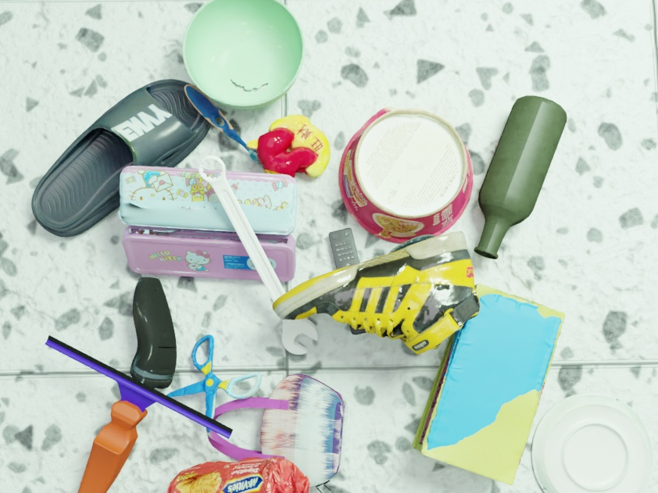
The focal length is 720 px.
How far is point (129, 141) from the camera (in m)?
0.860
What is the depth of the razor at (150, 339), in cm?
89.6
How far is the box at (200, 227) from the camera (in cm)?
87.6
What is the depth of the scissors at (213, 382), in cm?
88.8
